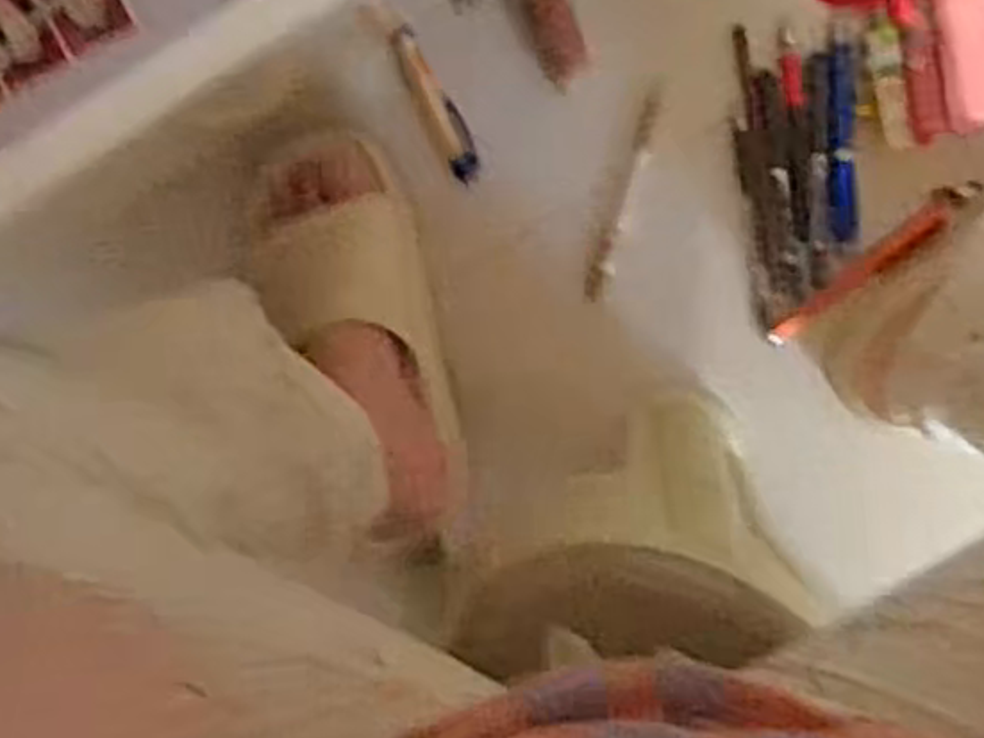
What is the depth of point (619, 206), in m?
0.725
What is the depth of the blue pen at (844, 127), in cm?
71.4
